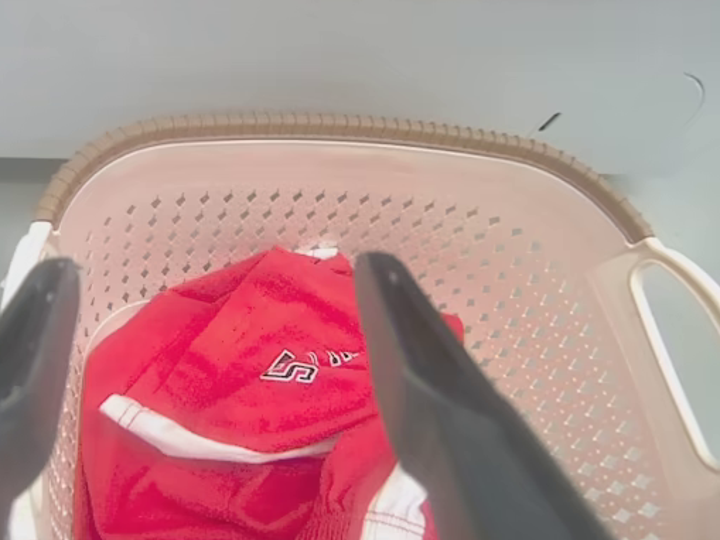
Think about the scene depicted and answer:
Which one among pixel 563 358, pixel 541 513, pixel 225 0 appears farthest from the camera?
pixel 563 358

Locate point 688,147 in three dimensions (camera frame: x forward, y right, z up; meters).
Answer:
(0.518, 0.225, 0.085)

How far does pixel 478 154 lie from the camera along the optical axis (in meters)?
0.363

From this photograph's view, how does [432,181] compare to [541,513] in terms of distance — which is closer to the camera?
[541,513]

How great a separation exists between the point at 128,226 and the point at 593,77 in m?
0.280

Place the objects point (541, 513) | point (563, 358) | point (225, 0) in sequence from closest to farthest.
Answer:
point (541, 513) < point (225, 0) < point (563, 358)

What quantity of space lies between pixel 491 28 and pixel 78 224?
0.232m

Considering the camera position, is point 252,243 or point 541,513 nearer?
point 541,513

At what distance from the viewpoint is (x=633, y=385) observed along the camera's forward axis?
1.219 feet

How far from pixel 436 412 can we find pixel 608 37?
36.1 cm

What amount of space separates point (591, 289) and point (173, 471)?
23.3 cm

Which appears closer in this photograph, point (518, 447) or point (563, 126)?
point (518, 447)

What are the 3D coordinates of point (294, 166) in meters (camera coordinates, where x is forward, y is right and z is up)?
(0.346, -0.031, 0.051)

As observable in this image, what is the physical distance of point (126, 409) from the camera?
12.53 inches

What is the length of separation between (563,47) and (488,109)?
0.059 meters

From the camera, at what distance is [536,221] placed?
39.8 cm

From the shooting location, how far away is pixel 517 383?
0.432 meters

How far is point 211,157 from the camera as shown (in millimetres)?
318

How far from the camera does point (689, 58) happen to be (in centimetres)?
41.7

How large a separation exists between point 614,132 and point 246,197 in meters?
0.266

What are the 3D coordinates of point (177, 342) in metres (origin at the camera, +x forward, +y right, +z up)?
(0.357, -0.093, -0.039)

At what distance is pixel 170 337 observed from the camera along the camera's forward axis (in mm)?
360

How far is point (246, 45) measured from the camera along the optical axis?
347mm
